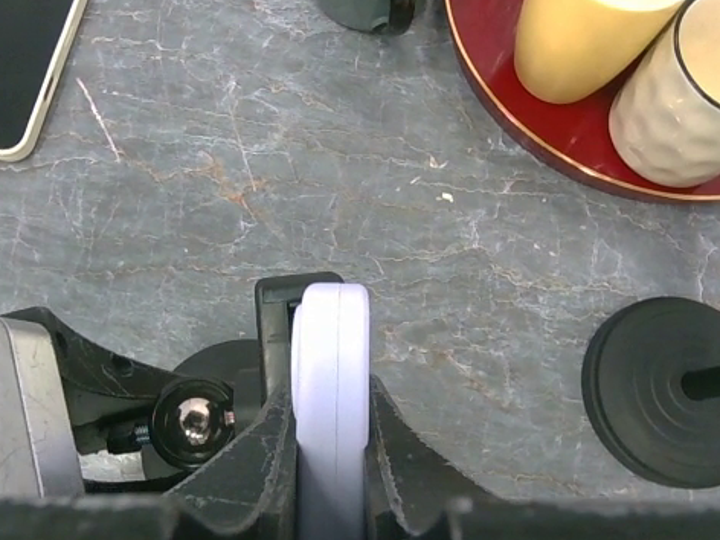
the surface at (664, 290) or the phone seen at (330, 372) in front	the phone seen at (330, 372)
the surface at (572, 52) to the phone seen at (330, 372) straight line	31 cm
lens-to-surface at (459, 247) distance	38 cm
